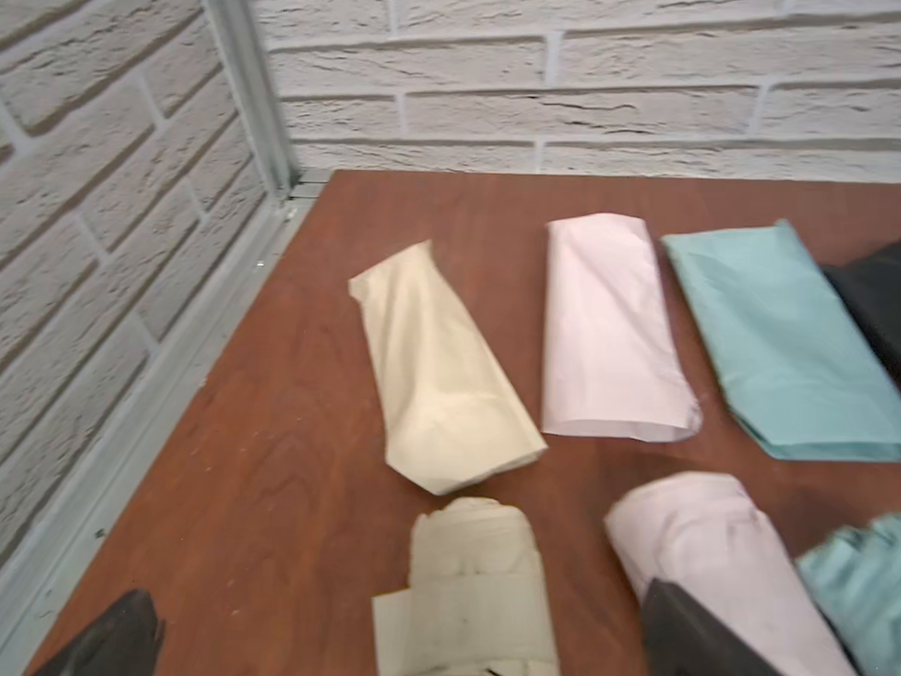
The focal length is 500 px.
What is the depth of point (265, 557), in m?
0.281
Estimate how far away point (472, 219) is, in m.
0.468
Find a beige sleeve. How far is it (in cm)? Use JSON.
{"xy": [436, 369], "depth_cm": 30.9}
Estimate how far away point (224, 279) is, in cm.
50.1
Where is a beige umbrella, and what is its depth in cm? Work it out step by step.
Location: (477, 617)
Edges: (375, 648), (550, 619)
Span in pixels = √((550 − 375)² + (648 − 619)²) = 177 px
Real span ≈ 7.7 cm
Distance = focal length × real span ÷ span in pixels = 500 × 7.7 ÷ 177 = 21.8 cm
